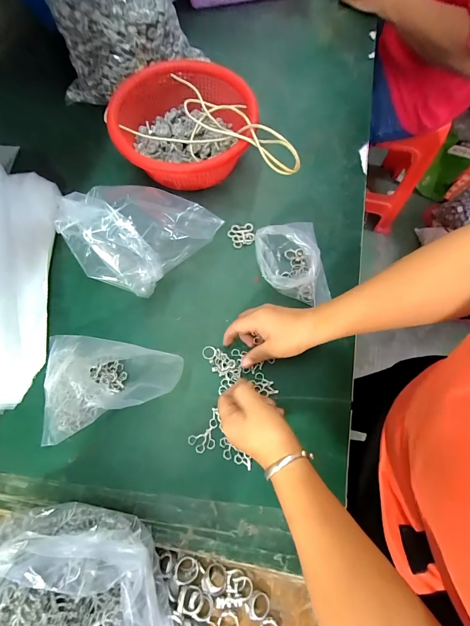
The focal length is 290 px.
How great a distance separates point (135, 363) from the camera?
40.7cm

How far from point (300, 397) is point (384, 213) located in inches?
42.44

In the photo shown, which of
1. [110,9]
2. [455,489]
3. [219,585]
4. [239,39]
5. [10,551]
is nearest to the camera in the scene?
[455,489]

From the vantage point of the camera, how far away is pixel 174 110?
0.50 m

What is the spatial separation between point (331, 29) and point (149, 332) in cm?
74.5

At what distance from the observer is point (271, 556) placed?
34.2 centimetres

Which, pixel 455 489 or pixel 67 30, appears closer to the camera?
pixel 455 489

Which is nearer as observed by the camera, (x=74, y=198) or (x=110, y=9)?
(x=74, y=198)

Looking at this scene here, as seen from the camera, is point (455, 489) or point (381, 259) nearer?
point (455, 489)

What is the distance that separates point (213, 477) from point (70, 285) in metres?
0.35

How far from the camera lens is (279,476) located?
278 millimetres

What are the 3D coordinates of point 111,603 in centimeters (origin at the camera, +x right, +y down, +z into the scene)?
(-11.3, 26.7, 26.5)

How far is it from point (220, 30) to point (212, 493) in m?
0.88

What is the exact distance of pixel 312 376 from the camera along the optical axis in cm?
40.8

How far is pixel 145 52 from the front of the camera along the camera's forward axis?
49.0cm

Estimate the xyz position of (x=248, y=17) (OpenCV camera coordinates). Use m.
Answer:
(0.030, -0.641, 0.627)

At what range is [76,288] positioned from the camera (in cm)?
44.9

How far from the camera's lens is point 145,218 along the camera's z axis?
14.99 inches

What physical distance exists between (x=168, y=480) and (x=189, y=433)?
6.0 centimetres

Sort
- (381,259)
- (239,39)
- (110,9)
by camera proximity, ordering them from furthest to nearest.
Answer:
1. (381,259)
2. (239,39)
3. (110,9)

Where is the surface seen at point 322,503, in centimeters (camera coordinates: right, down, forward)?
(7.7, 16.8, 25.5)

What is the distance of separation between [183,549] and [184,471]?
82 mm

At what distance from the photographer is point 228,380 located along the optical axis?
39.7 centimetres
